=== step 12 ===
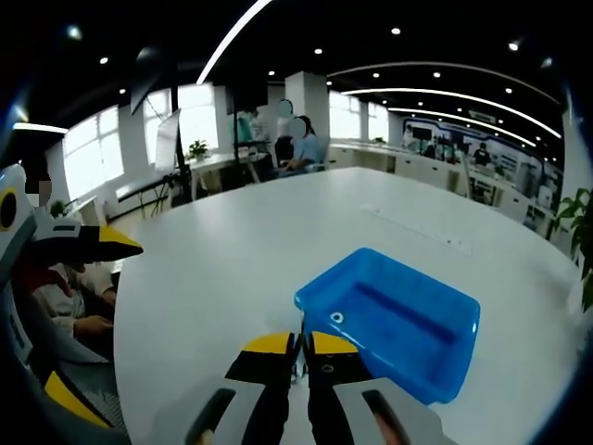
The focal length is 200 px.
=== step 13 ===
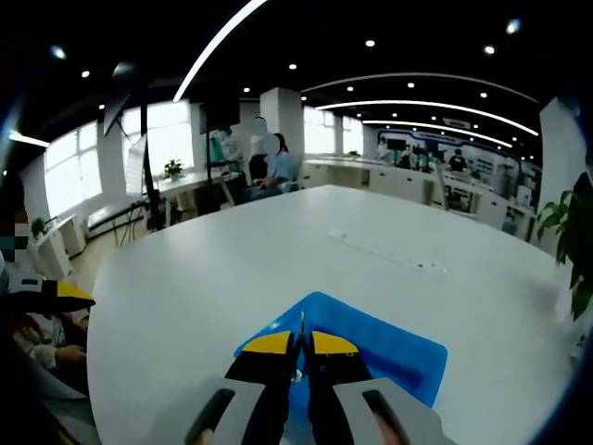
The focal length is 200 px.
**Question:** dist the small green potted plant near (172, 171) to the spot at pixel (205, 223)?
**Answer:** About 273 cm

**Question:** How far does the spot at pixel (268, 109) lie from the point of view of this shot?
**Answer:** About 343 cm

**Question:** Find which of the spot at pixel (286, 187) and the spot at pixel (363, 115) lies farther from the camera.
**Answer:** The spot at pixel (363, 115)

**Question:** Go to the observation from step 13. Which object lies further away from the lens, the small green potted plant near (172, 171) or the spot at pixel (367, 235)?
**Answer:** The small green potted plant near (172, 171)

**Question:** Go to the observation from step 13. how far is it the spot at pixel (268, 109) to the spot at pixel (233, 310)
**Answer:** About 423 cm

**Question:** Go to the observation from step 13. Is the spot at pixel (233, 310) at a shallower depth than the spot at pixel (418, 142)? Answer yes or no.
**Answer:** Yes

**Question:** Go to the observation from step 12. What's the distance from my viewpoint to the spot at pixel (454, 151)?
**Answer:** About 343 cm

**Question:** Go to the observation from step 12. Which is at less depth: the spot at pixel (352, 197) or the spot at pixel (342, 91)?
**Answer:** The spot at pixel (352, 197)

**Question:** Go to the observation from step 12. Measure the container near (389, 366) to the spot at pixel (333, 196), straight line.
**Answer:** About 52 cm

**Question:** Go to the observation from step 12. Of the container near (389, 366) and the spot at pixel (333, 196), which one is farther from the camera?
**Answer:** The spot at pixel (333, 196)

